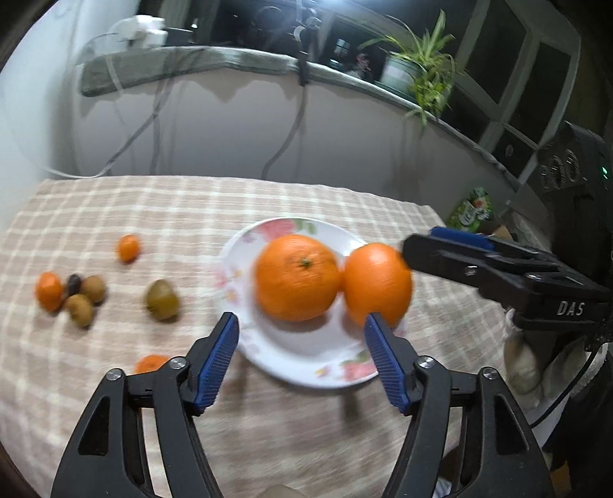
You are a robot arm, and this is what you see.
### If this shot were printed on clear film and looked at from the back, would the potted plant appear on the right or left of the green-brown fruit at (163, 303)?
left

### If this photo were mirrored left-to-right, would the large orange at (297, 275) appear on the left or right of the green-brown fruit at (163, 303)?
left

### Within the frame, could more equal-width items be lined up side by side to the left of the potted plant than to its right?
yes

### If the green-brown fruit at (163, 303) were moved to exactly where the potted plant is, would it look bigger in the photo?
no

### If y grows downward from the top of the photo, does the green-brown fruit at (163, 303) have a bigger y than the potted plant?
yes

